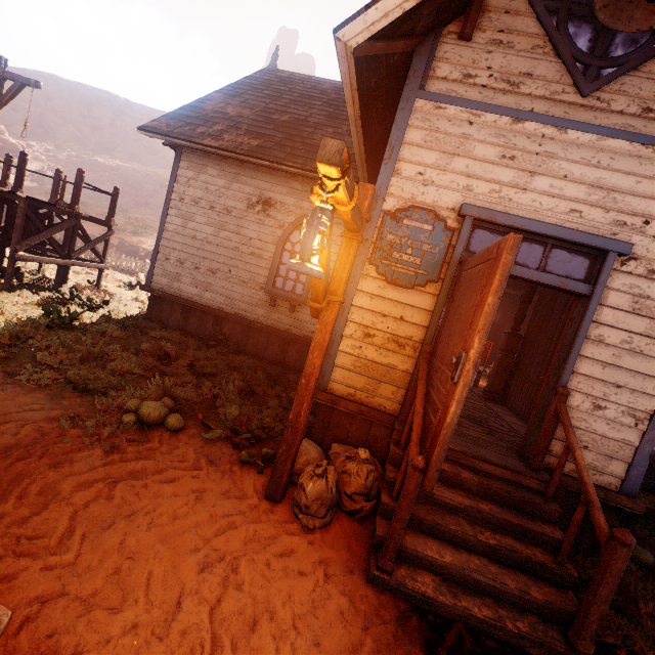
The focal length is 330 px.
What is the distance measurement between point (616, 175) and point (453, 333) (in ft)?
9.15

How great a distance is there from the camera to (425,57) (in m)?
4.04

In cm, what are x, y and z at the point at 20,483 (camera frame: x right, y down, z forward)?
(-260, 133, 278)

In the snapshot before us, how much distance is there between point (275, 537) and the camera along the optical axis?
9.96 feet

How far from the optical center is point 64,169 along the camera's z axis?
43.1m

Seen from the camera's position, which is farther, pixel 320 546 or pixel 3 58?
pixel 3 58

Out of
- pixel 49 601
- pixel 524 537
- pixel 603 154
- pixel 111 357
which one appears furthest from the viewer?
pixel 111 357

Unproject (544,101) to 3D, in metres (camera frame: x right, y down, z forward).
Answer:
(2.61, -2.71, 3.93)

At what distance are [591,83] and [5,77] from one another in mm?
12380

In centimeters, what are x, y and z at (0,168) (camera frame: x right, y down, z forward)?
(-3654, -1778, 3659)

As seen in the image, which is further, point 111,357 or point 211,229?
point 211,229

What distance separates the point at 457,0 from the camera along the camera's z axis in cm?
374

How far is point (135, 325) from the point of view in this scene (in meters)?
8.41

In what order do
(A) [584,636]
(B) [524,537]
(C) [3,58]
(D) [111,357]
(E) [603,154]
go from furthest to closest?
(C) [3,58], (D) [111,357], (E) [603,154], (B) [524,537], (A) [584,636]

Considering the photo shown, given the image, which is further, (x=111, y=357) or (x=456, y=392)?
(x=111, y=357)

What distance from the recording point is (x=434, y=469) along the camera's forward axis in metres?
2.72

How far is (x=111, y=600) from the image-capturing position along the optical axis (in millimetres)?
2131

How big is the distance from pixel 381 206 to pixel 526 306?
5.26 meters

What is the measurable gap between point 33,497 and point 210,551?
153 centimetres

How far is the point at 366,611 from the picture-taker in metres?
2.56

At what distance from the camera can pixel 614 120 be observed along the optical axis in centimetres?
382

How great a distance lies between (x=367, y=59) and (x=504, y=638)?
232 inches

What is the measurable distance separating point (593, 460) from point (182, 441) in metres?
5.07
